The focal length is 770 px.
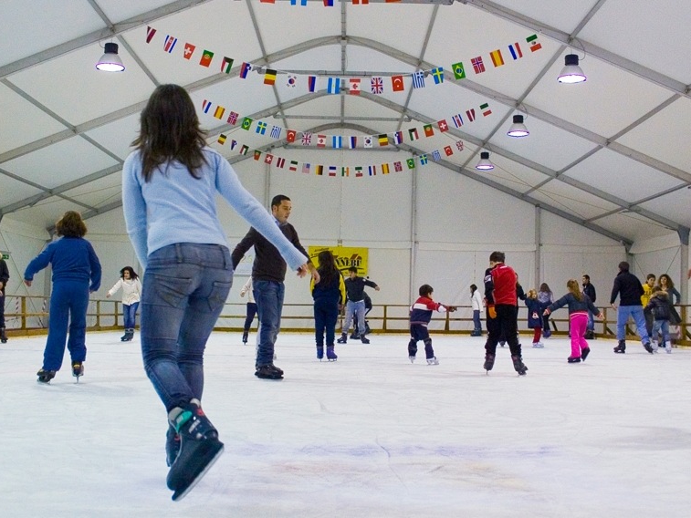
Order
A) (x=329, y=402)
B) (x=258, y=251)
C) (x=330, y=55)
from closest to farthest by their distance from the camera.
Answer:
1. (x=329, y=402)
2. (x=258, y=251)
3. (x=330, y=55)

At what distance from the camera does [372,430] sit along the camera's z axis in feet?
11.9

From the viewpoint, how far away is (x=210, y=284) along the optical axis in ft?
7.79

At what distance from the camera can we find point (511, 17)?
11217 mm

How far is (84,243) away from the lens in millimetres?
5499

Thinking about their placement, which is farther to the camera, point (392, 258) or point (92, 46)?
point (392, 258)

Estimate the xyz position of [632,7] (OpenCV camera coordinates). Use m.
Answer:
(3.75, -3.29, 10.09)

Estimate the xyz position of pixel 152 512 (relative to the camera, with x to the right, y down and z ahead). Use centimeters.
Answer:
(-52, 69, 209)

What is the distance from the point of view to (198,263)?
2.31 m

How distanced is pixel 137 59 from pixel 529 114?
735cm

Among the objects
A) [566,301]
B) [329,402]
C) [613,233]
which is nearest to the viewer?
[329,402]

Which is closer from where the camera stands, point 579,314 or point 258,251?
point 258,251

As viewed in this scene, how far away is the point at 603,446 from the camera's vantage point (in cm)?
326

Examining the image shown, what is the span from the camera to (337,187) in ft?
73.4

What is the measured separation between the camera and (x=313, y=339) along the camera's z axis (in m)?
15.1

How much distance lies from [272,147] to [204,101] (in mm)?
8844

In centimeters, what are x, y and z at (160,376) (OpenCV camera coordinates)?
(-53, 34, 221)

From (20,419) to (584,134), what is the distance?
13.0 meters

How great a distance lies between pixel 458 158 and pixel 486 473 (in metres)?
18.8

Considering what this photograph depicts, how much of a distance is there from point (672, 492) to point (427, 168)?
20.2m

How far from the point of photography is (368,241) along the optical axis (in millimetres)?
22210

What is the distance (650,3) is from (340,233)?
13.3 meters
